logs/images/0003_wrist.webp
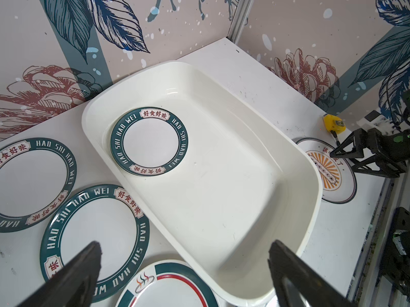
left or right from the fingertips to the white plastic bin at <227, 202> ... right
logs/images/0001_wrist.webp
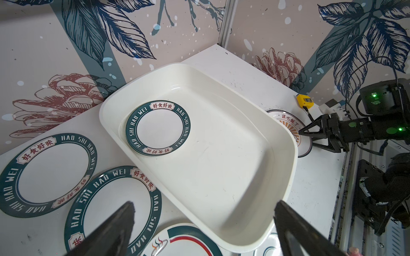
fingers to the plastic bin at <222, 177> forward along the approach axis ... 22.3 cm
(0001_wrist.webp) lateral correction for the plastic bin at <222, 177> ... right
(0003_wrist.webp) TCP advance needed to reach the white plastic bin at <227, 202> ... 23.7 cm
